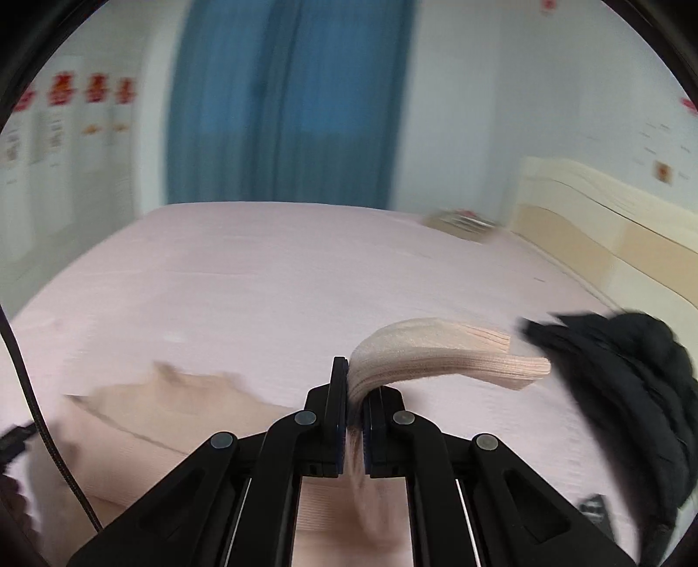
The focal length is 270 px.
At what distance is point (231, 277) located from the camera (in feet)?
2.04

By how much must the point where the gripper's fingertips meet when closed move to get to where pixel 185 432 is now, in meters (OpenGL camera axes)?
(-0.215, -0.135, -0.130)

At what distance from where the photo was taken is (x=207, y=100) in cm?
139.2

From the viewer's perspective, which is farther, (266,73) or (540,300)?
(266,73)

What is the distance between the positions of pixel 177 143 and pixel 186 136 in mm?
94

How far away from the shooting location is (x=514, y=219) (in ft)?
4.93

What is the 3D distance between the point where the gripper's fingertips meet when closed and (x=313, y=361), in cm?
31.4

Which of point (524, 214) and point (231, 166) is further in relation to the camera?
point (231, 166)

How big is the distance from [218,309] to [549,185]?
1.70 m

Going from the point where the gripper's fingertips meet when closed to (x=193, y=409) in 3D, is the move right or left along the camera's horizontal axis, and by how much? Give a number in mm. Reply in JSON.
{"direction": "left", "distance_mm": 217}

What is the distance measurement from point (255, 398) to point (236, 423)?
0.05 meters

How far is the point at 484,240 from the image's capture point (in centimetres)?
126.6

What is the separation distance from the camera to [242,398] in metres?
0.32

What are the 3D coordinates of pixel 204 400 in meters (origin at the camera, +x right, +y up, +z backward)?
(-0.206, -0.141, -0.309)

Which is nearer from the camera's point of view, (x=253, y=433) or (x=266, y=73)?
(x=253, y=433)

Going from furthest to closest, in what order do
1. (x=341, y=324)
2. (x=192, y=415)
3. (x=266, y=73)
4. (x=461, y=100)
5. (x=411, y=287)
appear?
(x=461, y=100), (x=266, y=73), (x=411, y=287), (x=341, y=324), (x=192, y=415)

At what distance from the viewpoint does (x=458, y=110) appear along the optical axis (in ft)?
5.45

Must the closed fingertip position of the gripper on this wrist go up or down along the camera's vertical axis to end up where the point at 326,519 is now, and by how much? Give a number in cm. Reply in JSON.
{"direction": "down", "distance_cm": 20.0}

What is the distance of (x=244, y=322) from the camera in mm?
484

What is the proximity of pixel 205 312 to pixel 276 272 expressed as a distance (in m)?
0.23

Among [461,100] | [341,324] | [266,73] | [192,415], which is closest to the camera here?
[192,415]

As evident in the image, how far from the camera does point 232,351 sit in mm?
413

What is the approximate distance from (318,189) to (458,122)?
1278 millimetres

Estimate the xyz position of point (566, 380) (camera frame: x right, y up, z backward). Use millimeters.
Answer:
(450, -177, -417)

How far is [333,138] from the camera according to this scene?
5.685 feet

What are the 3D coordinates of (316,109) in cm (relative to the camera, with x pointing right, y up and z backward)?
(-27.8, 136.4, -159.2)

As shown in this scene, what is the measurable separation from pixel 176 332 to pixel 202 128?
1.92 metres
